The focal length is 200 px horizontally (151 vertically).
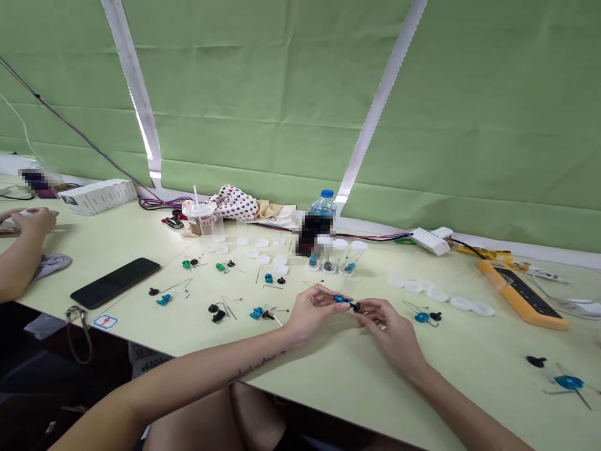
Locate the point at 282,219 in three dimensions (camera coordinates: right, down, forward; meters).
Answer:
(-0.070, -0.029, 0.726)

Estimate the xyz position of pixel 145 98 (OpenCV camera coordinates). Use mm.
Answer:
(-520, -566, 598)

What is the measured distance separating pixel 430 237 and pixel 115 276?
2.786ft

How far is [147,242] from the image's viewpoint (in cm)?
53.5

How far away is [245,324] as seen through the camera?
0.364m

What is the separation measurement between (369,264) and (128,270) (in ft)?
2.043

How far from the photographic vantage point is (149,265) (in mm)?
447

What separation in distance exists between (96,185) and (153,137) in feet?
1.107

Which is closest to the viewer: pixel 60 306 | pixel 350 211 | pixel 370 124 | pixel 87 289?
pixel 60 306

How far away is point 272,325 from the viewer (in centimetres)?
37.4

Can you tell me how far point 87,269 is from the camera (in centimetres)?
41.0

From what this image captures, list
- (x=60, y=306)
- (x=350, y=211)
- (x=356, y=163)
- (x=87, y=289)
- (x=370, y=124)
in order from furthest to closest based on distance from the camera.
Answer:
(x=350, y=211) → (x=356, y=163) → (x=370, y=124) → (x=87, y=289) → (x=60, y=306)

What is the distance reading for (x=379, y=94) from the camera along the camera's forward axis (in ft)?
1.704

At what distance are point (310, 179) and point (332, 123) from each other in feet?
0.679

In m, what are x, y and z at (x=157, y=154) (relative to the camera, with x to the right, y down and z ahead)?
(-0.589, -0.388, 0.741)

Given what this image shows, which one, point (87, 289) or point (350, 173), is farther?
point (350, 173)

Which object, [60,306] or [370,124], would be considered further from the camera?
[370,124]

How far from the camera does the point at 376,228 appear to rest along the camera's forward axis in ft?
2.347

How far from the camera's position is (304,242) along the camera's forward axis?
0.539 m

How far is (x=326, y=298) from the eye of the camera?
0.384 meters

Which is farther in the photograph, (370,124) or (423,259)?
(423,259)

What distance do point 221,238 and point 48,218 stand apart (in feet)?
1.687

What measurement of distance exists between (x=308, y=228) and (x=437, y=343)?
1.221ft
